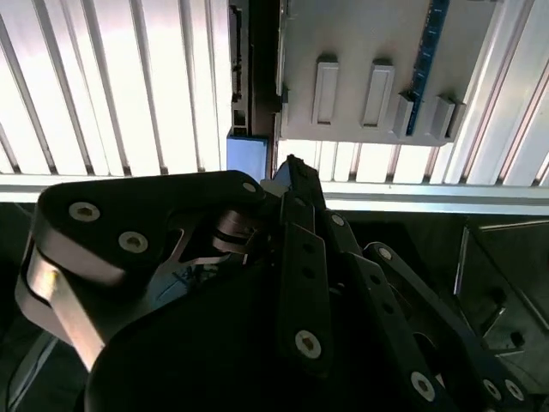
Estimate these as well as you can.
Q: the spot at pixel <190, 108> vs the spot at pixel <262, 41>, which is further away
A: The spot at pixel <190, 108>.
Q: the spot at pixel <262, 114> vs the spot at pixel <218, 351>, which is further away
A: The spot at pixel <262, 114>.
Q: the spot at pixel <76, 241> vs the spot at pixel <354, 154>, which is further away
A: The spot at pixel <354, 154>.
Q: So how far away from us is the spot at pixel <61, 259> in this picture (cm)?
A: 7.0 centimeters.
